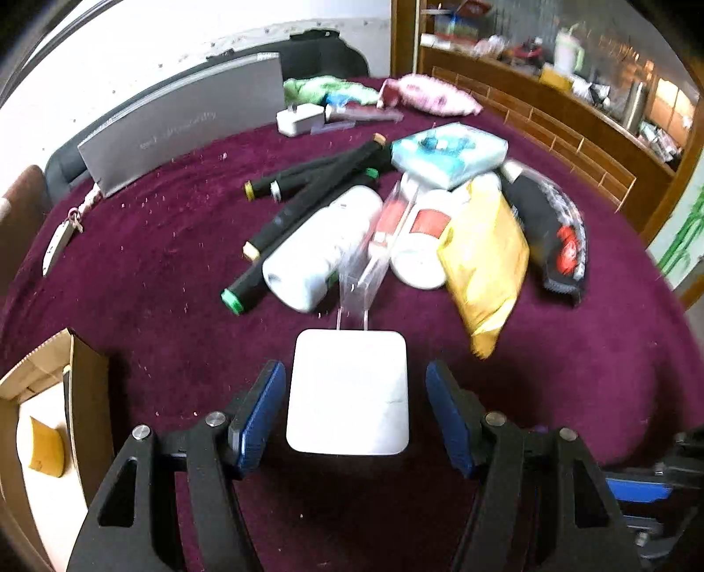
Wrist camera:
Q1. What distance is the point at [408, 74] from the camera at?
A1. 40.8 inches

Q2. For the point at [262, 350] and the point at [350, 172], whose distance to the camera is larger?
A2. The point at [350, 172]

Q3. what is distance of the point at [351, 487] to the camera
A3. 3.7 inches

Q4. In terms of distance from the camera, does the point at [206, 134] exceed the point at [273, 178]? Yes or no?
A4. Yes

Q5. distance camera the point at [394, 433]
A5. 3.8 inches

